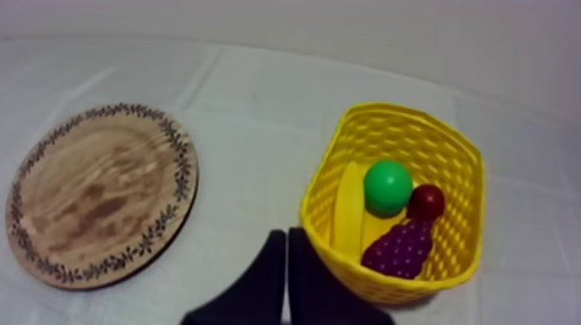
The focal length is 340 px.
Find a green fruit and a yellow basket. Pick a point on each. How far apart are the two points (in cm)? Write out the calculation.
Green fruit: pixel (386, 187), depth ~ 37.4 cm
Yellow basket: pixel (394, 121), depth ~ 39.3 cm
Gap across the image ~ 8.0 cm
Depth gap = 39.3 - 37.4 = 1.9 cm
Distance = sqrt(gap across the image**2 + depth gap**2) = sqrt(8.0**2 + 1.9**2) = 8.2 cm
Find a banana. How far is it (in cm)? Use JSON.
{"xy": [349, 212], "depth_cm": 35.4}
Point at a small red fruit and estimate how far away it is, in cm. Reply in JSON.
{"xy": [426, 202], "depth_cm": 37.6}
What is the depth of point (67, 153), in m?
0.413
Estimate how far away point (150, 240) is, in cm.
34.4
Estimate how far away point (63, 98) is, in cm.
48.4
